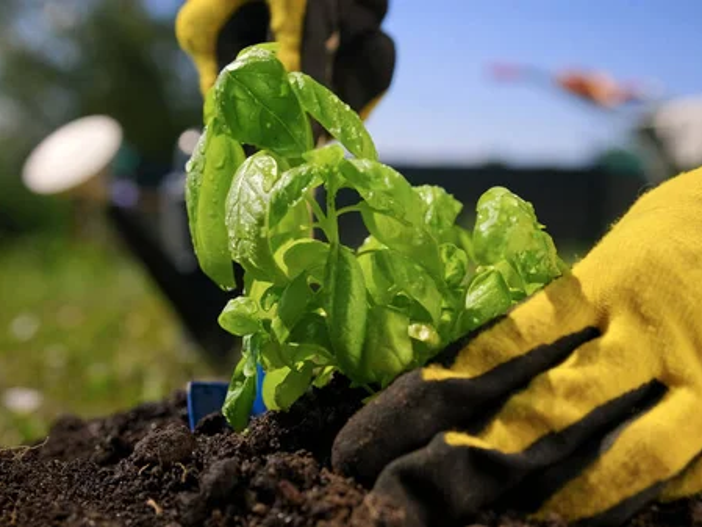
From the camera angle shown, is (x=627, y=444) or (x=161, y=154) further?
(x=161, y=154)

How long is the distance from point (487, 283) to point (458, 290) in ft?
0.12

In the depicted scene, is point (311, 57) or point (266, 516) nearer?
point (266, 516)

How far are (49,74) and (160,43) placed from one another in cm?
160

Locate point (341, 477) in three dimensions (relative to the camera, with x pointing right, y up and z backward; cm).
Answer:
(-1, -23, -93)

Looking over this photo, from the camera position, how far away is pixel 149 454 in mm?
1055

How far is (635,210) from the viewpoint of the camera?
1.08 m

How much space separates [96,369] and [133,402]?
1.99 ft

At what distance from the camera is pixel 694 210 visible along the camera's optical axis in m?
1.00

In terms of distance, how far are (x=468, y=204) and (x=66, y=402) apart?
6.81 meters

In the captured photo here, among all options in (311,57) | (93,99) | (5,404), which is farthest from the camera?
(93,99)

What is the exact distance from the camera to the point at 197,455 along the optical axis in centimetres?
105

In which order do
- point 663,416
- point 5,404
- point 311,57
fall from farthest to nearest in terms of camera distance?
point 5,404 → point 311,57 → point 663,416

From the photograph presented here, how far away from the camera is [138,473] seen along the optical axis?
3.46ft

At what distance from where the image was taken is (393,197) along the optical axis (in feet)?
2.95

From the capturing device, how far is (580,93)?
31.6ft

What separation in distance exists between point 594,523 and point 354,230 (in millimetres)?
2921

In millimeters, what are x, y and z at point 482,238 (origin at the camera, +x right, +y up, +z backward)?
(150, 29, -974)

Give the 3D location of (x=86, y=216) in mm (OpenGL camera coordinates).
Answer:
(-3177, 565, -10497)

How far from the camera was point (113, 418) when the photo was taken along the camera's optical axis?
1.60 metres

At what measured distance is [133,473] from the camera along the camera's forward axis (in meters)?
1.06

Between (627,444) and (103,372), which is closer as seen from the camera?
(627,444)

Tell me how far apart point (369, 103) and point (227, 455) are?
33.8 inches
